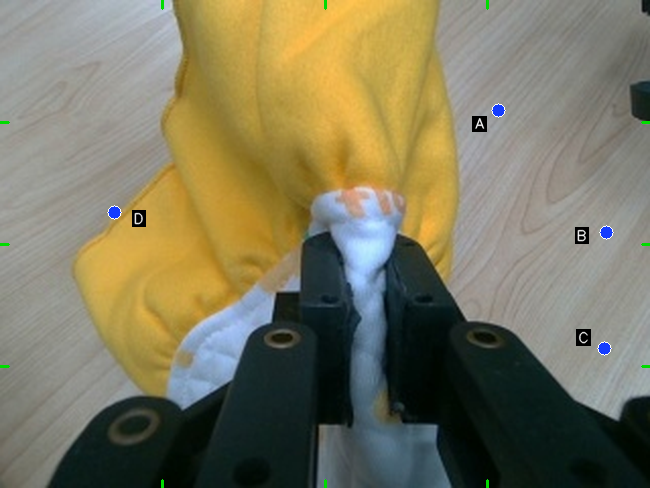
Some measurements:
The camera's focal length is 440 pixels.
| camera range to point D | 0.244 m |
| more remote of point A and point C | point A |
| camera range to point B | 0.263 m |
